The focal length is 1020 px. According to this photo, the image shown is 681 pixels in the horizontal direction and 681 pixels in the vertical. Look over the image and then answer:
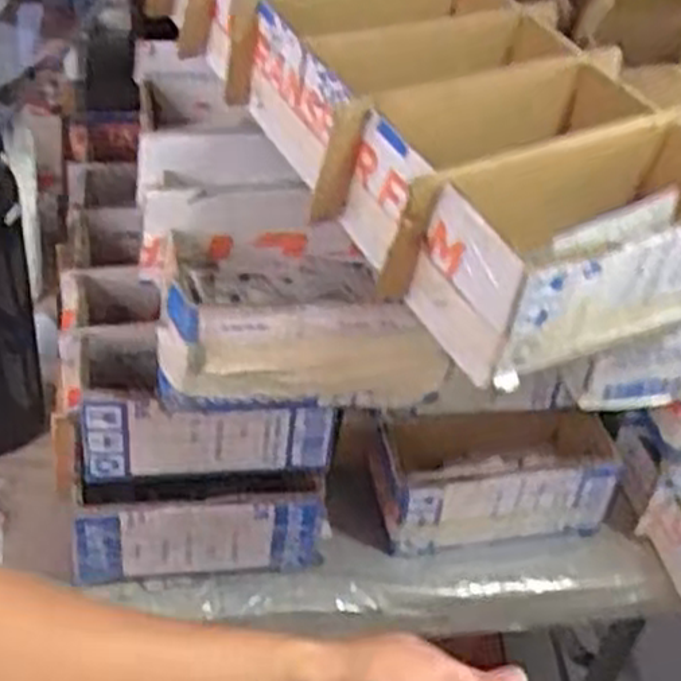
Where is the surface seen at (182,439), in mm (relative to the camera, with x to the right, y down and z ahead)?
(-97, 60, 621)

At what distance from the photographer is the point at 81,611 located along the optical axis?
16.49 inches

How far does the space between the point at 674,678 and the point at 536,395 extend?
0.37 m

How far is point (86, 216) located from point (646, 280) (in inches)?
15.59

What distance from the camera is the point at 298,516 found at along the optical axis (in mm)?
658

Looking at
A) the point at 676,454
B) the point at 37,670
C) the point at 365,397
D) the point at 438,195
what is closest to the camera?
the point at 37,670

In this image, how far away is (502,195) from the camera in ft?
1.69

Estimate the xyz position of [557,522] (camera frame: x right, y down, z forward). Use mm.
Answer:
(152, 128, 723)

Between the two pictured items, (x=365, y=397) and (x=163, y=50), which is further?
(x=163, y=50)

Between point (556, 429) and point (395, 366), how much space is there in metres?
0.30

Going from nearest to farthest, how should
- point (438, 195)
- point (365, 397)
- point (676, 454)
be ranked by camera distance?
point (438, 195)
point (365, 397)
point (676, 454)

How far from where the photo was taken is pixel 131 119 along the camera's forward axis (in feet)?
2.74

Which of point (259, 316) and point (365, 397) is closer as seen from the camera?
point (259, 316)

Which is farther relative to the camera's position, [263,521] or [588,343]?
[263,521]

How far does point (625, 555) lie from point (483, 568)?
10.7 centimetres

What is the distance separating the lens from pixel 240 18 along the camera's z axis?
0.64 metres

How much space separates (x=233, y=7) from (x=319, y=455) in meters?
0.29

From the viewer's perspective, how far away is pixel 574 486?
27.69 inches

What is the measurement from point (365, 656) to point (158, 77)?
0.45 m

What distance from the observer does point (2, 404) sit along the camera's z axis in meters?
0.74

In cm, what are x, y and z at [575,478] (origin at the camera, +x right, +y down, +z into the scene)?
(15.9, 9.4, 70.1)

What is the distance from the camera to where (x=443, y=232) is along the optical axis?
497 mm

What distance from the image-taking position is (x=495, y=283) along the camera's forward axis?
481 millimetres
